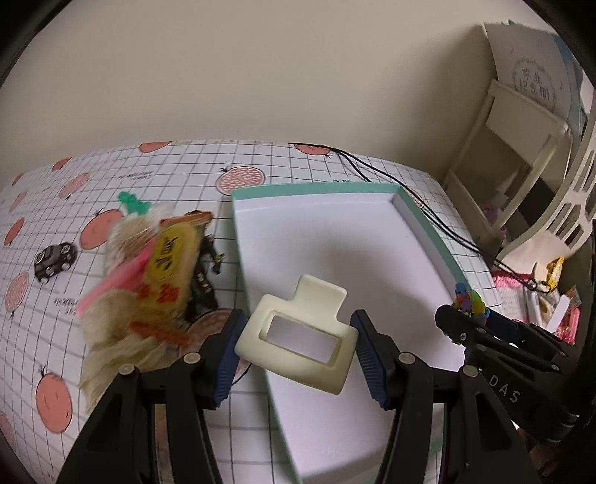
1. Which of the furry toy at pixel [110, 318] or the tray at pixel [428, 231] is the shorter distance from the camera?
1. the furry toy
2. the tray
1
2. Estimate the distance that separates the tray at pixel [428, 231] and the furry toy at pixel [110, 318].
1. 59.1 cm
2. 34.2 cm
2
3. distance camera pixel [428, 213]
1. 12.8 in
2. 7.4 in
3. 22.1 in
1
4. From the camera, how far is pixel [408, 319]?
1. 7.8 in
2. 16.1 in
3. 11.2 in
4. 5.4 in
1
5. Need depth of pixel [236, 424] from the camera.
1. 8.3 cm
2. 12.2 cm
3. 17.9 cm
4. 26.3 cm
2
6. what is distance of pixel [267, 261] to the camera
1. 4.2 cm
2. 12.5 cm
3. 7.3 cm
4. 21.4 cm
4
